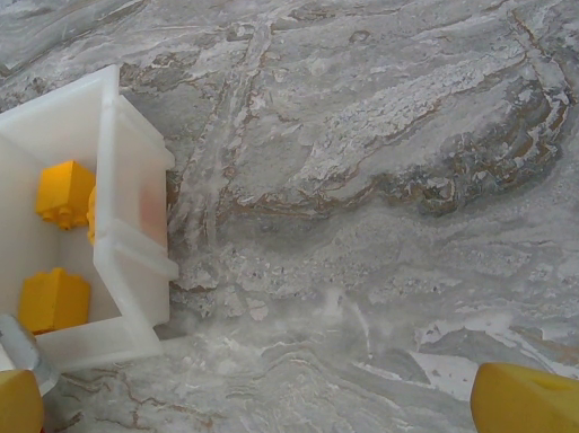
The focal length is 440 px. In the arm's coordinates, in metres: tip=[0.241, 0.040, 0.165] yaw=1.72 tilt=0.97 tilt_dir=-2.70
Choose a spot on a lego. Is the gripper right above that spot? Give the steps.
Lego: pixel (55, 295)
Where the gripper would land: (376, 418)
Gap right in the image: about -0.190 m
Gap up in the image: about 0.078 m
Image right, in the arm's axes = (cos(yaw), sin(yaw)) = (cos(1.72), sin(1.72)) = (-0.149, 0.989)
Image up, in the arm's axes = (-sin(yaw), cos(yaw)) = (-0.989, -0.149)
Move = gap right * image right + gap up * image up = -0.190 * (-0.149, 0.989) + 0.078 * (-0.989, -0.149) = (-0.049, -0.200) m
Goal = tip + move = (0.241, 0.040) + (-0.049, -0.200) = (0.192, -0.160) m
Length of the move = sqrt((-0.049)^2 + (-0.200)^2) = 0.206 m
Lined up (within 0.02 m)? 0.206 >= 0.02, so no
